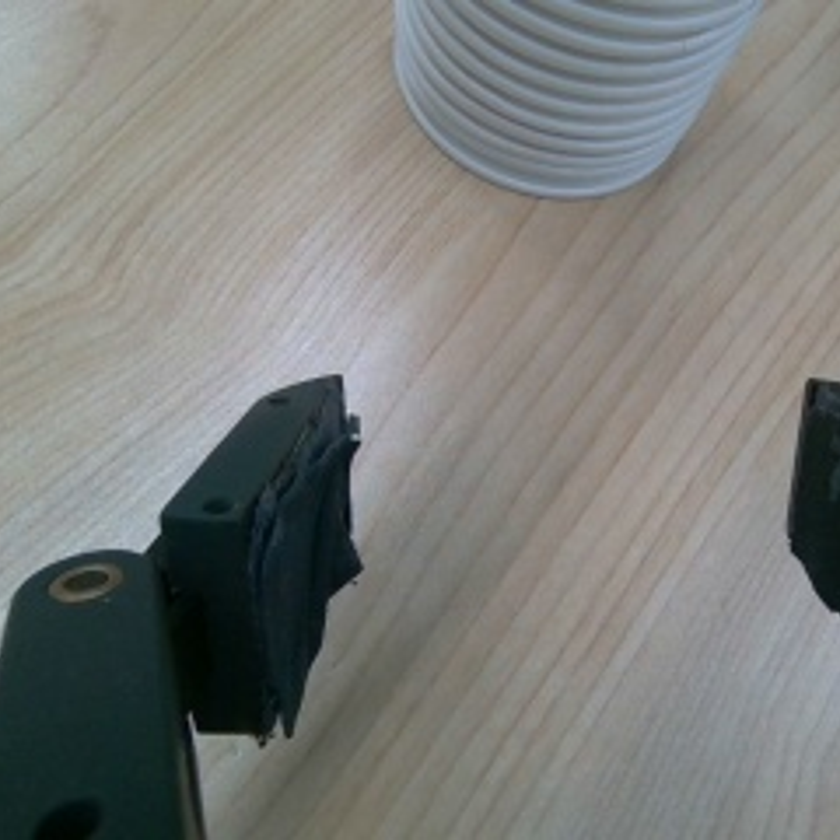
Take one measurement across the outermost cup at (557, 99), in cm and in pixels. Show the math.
Physical size ~ 6.4 cm
Opposite edges: (407, 99), (705, 99)
Size in the image = 705 - 407 = 298 px
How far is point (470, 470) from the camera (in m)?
0.148
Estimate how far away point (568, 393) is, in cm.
15.7
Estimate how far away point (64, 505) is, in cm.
13.3
